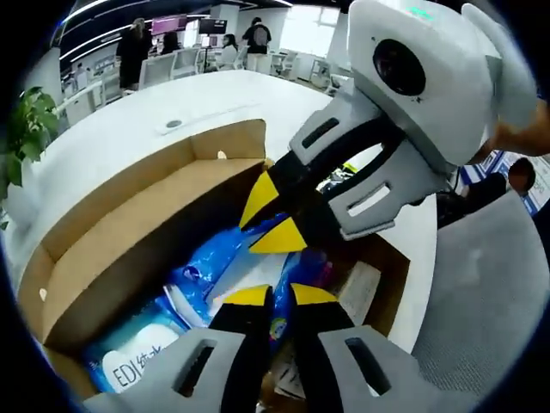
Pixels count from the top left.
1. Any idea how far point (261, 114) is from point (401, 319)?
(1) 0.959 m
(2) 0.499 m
2
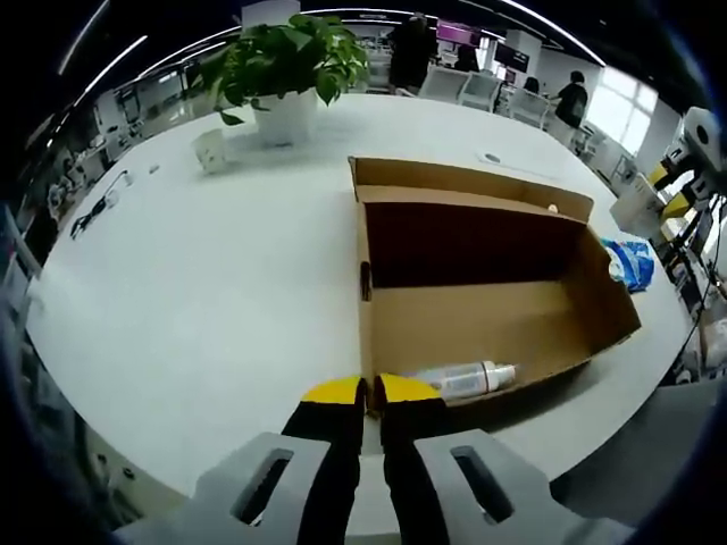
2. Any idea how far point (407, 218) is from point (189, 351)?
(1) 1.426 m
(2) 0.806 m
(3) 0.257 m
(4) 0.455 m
3
